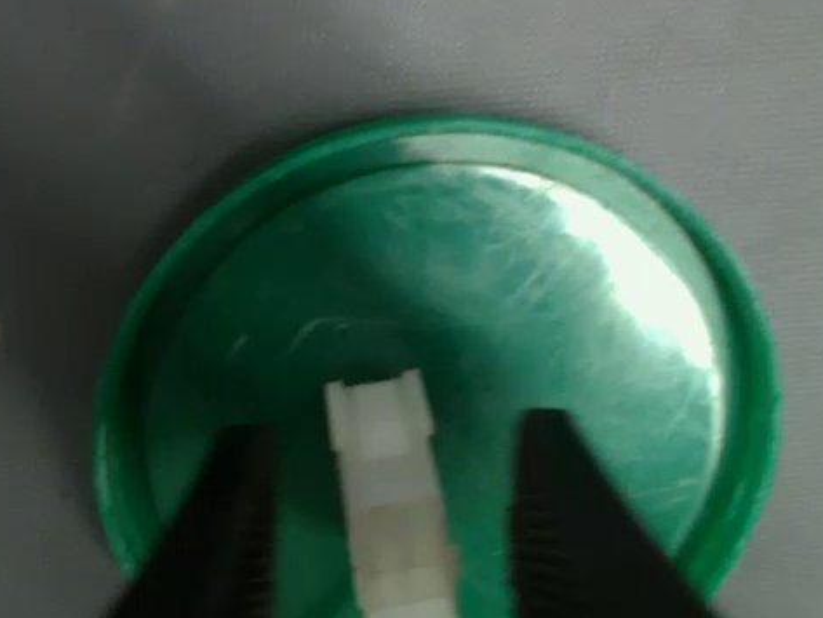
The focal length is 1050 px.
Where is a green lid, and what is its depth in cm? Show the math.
Position in the image: (503, 258)
Edge pixels: (106, 373), (774, 366)
Apparent size = √((774 - 106)² + (373 - 366)²) = 668 px
Actual size ≈ 9.0 cm
Distance = focal length × actual size / apparent size = 1050 × 9.0 / 668 = 14.1 cm
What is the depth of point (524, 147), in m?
0.135
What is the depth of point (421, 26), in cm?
13.3
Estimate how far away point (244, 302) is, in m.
0.141
